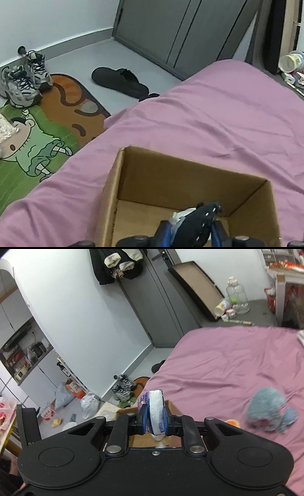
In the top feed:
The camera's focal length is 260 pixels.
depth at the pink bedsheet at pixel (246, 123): 0.435 m
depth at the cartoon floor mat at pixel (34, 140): 0.851 m
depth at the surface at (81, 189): 0.269 m
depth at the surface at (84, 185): 0.275 m
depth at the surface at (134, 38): 1.478 m
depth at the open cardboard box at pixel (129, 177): 0.248 m
